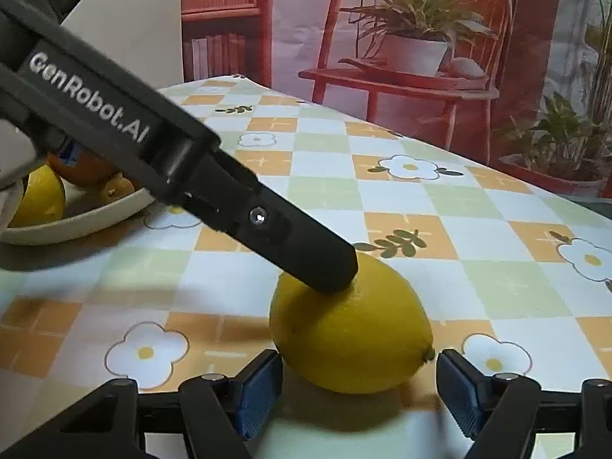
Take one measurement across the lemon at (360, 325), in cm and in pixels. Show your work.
Physical size ≈ 5.1 cm
Endpoints: (277, 348), (424, 308)
Size in the image = sqrt((424 - 277)^2 + (348 - 308)^2) = 152 px
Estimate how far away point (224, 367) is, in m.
0.17
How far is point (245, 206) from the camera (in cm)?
10.1
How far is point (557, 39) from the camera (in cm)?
80.4
